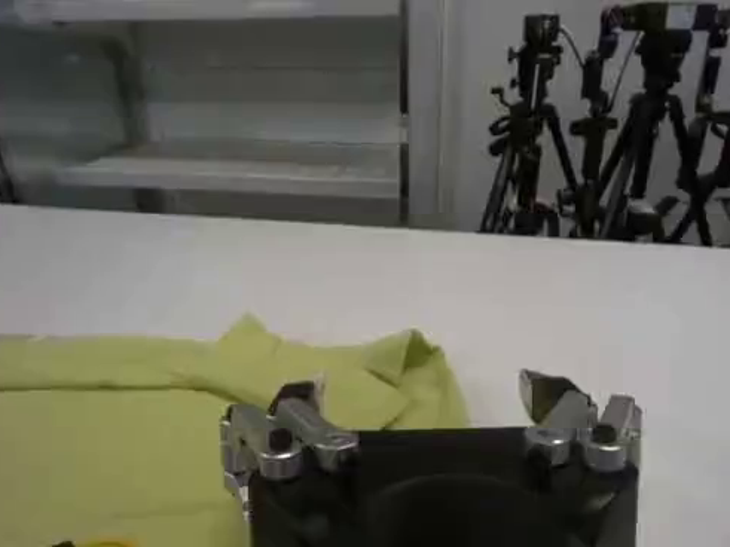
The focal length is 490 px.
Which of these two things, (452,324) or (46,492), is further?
(452,324)

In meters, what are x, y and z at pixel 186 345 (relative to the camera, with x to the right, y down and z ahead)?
(-0.138, 0.057, 0.399)

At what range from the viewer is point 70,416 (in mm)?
333

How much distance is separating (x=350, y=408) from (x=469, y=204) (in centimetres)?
131.2

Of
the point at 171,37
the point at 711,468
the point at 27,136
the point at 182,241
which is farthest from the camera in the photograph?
the point at 171,37

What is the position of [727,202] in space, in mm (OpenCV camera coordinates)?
(905, -177, 1139)

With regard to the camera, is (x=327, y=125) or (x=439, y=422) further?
(x=327, y=125)

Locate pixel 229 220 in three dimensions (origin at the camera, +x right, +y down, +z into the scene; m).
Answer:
(-0.176, -0.069, 0.671)

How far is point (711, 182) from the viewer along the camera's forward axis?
1.137m

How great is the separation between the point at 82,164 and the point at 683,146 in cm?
150.2

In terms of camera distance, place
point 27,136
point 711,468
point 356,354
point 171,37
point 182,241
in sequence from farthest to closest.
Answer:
point 171,37 > point 27,136 > point 182,241 > point 356,354 > point 711,468

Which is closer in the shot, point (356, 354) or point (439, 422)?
point (439, 422)

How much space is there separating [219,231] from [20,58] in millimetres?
952

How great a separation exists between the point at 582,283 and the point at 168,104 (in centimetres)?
143.3

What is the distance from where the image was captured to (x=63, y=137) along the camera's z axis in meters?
1.336

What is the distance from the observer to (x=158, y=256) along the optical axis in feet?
1.895

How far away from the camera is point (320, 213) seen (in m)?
1.519

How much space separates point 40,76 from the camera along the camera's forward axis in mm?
1271

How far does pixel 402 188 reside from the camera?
96.2 centimetres

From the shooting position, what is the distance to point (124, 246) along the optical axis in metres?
0.611

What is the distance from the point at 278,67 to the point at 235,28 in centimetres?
15.2

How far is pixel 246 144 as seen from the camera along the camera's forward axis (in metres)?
1.448

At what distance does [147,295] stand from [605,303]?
431 millimetres
